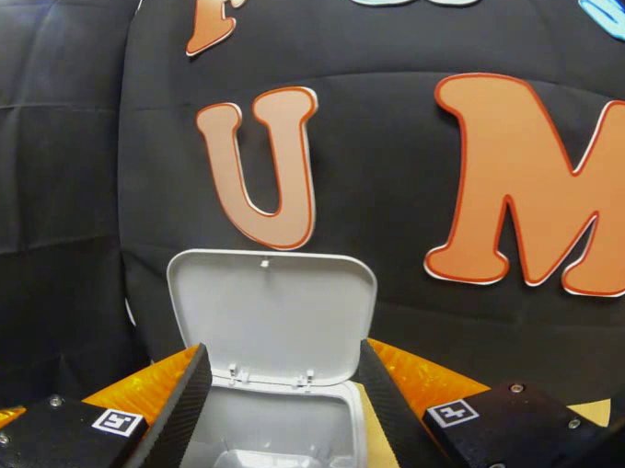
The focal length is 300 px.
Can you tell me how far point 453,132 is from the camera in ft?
1.117

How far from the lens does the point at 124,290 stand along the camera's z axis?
81.8 cm

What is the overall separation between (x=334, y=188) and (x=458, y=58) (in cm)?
29.3

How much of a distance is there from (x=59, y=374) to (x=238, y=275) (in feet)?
3.492

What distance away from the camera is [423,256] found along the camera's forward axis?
421 millimetres

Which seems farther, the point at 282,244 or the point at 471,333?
the point at 282,244

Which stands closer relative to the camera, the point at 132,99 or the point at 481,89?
the point at 481,89

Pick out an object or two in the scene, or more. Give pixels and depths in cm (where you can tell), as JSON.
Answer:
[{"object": "bin", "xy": [271, 449]}, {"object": "lid", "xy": [271, 313], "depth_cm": 28.7}]

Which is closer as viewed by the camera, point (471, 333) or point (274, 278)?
point (274, 278)

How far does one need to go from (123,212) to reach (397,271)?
2.457 ft

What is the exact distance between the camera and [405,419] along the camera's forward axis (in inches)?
3.06

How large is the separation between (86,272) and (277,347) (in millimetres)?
707

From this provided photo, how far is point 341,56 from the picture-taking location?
371 mm

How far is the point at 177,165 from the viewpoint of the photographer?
599mm

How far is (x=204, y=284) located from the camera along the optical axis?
271 millimetres

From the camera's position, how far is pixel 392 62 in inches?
13.44

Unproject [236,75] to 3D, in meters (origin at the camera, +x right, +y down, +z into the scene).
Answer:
(-0.133, -0.334, 0.465)

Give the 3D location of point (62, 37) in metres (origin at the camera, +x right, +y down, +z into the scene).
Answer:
(-0.621, -0.582, 0.379)
